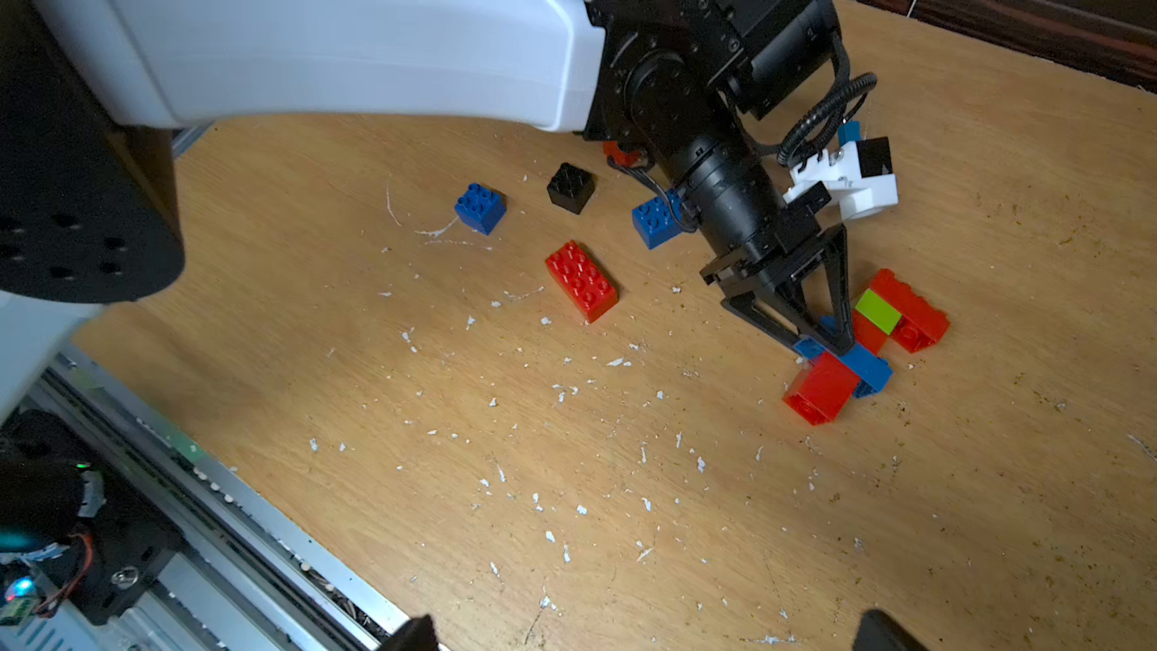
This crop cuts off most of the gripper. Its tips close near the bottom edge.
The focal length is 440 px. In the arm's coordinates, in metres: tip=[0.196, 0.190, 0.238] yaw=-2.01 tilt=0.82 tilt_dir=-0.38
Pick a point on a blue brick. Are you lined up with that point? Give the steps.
Blue brick: pixel (480, 207)
Where the gripper would land if it went straight down: (657, 588)
Error right in the picture ~ -0.156 m
Error up in the picture ~ 0.296 m
Picture right, in the arm's axes = (cos(yaw), sin(yaw)) = (cos(-2.01), sin(-2.01)) = (-0.425, -0.905)
Picture up, in the arm's axes = (-sin(yaw), cos(yaw)) = (0.905, -0.425)
Move = error right * picture right + error up * picture up = -0.156 * (-0.425, -0.905) + 0.296 * (0.905, -0.425) = (0.334, 0.015) m
New position = tip + move = (0.196, 0.190) + (0.334, 0.015) = (0.530, 0.205) m
Length of the move = sqrt(0.334**2 + 0.015**2) = 0.334 m
Lined up (within 0.02 m)? 0.334 >= 0.02, so no
